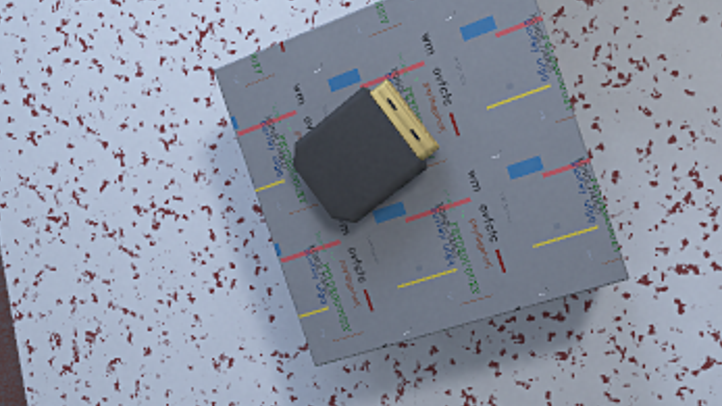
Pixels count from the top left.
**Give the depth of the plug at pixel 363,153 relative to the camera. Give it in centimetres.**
30.4

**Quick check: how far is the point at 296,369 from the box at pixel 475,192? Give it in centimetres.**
15.9

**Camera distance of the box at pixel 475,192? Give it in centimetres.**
30.8

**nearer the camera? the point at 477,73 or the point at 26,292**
point at 477,73

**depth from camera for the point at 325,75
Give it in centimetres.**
31.8

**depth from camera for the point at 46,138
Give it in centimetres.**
43.5

